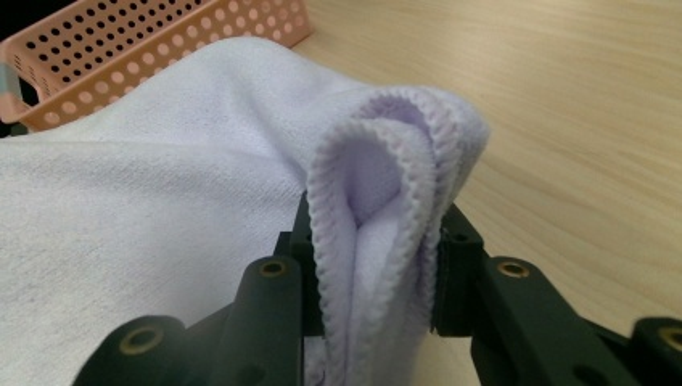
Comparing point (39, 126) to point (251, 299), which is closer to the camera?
point (251, 299)

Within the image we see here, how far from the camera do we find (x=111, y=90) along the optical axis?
0.302m

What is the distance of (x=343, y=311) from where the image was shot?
0.076m

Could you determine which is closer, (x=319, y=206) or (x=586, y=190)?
(x=319, y=206)

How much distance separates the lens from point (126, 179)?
13.9 cm

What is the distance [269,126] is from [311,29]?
298 mm

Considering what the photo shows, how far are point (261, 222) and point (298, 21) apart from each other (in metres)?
0.313

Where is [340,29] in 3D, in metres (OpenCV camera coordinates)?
(0.000, -0.181, 0.387)

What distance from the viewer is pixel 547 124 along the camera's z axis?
0.244m

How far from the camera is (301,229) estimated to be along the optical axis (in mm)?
81

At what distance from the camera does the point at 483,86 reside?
0.281m

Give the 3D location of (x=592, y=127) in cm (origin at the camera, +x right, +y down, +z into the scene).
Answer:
(17.0, -4.4, 23.4)

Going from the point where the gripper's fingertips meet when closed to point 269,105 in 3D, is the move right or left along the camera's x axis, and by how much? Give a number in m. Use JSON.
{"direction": "left", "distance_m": 0.038}

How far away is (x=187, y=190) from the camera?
136 millimetres

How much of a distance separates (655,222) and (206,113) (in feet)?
0.794

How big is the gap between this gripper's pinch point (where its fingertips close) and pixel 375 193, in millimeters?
34

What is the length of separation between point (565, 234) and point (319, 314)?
18.0 centimetres

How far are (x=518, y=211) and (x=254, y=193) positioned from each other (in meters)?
0.162

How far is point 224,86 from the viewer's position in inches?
6.66

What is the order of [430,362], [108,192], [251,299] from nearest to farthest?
[251,299] < [108,192] < [430,362]

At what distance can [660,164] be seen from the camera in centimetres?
20.7

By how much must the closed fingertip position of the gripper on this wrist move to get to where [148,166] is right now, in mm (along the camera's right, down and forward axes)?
(-86, -17, 27)

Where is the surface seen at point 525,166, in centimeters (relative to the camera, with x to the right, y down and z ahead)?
(12.2, -1.7, 22.9)

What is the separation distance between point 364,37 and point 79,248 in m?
0.323

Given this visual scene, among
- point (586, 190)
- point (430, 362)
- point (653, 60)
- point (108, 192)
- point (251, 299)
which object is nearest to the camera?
point (251, 299)

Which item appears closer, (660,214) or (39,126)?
(660,214)

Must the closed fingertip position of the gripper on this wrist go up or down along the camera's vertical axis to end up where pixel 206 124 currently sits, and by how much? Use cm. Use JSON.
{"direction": "up", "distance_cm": 3.8}
